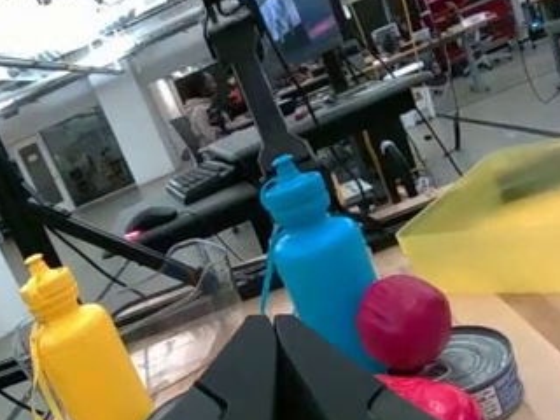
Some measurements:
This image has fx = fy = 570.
extra depth of point column 48, row 181 over point column 462, row 352 ... 495 centimeters
point column 128, row 396 camera depth ... 48 centimeters
farther target (point column 55, row 98, point column 461, row 401) ... point column 55, row 98
camera-to-point column 156, row 6 distance ... 548 centimeters
